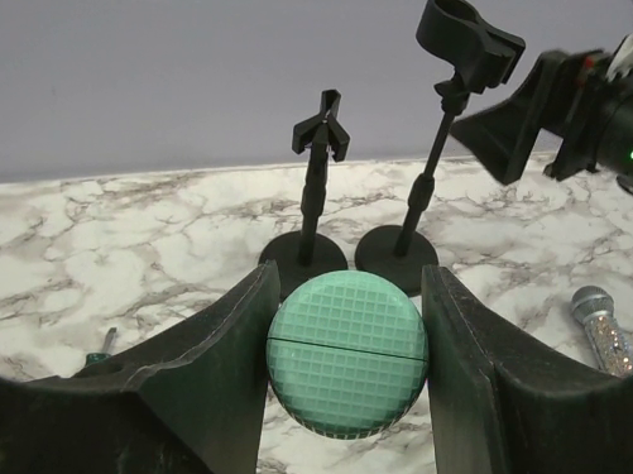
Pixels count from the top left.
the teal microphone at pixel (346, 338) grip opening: 3.6 centimetres
